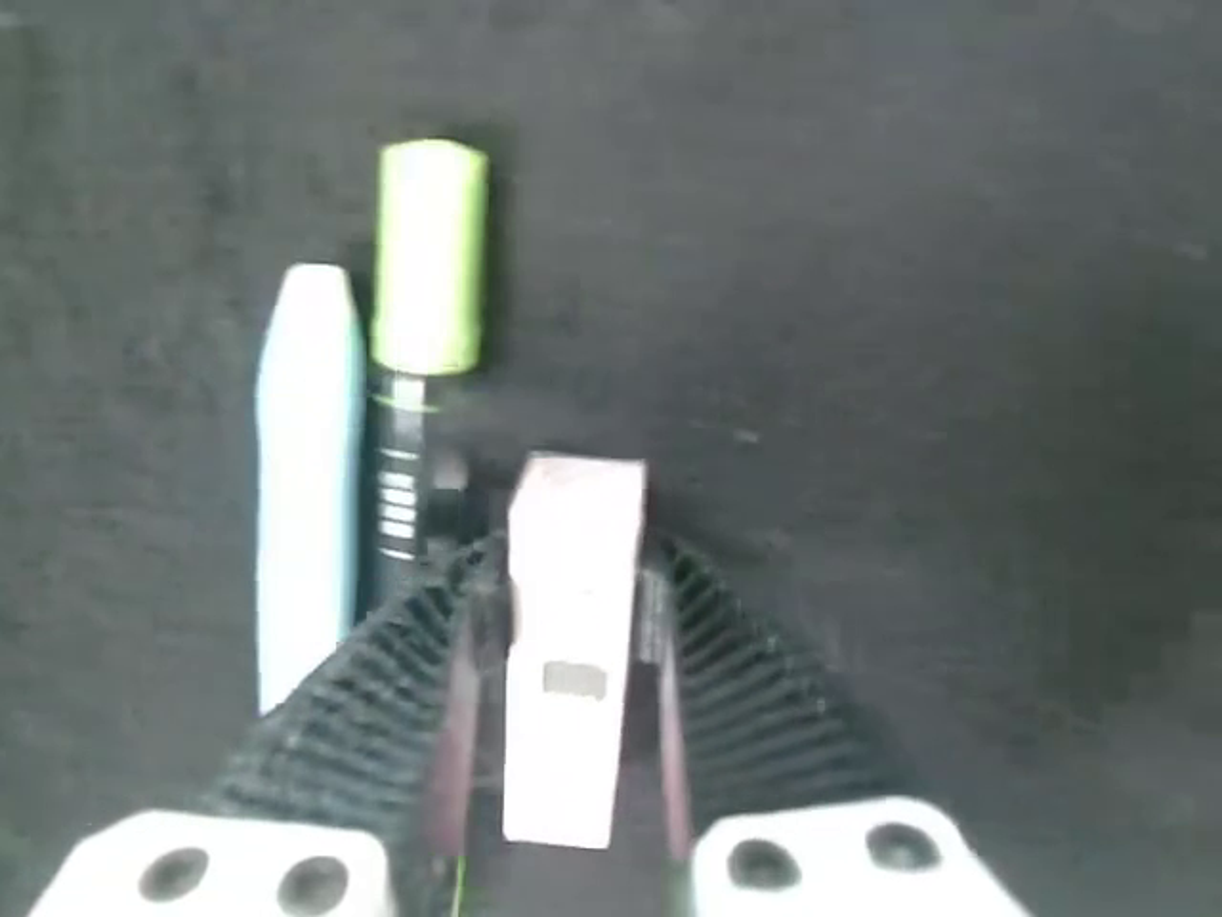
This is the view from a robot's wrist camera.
[INFO] the white block at x=548, y=514 width across: 1.7cm
[INFO] distance the green marker at x=434, y=180 to the white block at x=548, y=514: 4.4cm
[INFO] camera-to-white block at x=548, y=514 distance: 11.5cm
[INFO] estimated depth of the green marker at x=434, y=180: 10.2cm
